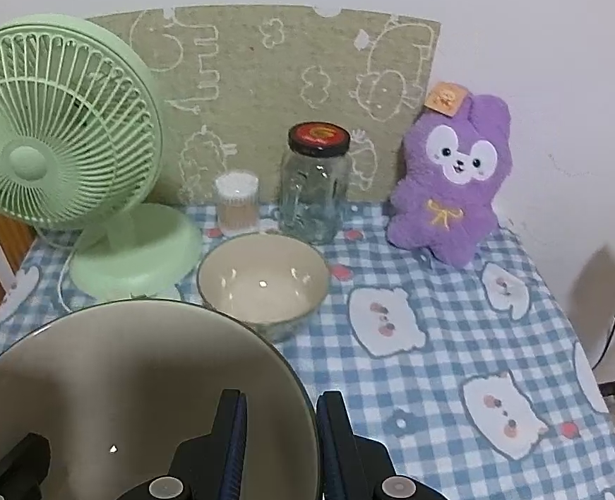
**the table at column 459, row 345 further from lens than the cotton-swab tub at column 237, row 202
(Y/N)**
N.

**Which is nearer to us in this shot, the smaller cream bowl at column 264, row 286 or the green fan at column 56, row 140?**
green fan

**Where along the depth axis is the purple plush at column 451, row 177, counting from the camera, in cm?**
49.8

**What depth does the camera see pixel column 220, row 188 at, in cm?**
52.1

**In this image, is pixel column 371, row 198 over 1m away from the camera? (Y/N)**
N.

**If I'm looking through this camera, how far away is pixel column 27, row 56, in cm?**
24.5

